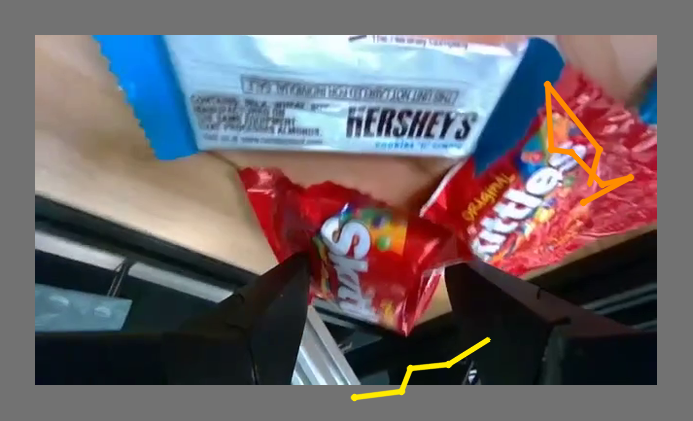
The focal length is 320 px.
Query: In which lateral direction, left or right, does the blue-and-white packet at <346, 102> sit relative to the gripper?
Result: left
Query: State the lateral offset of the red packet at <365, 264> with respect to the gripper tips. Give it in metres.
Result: left: 0.006
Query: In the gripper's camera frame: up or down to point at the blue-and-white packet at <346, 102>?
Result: up
